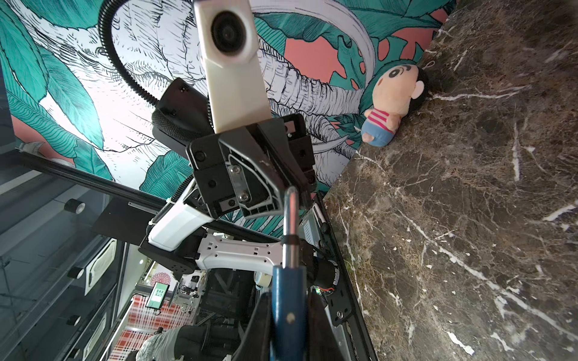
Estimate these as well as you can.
the plush doll est. width: 9.1 cm
the plush doll depth: 42.6 cm
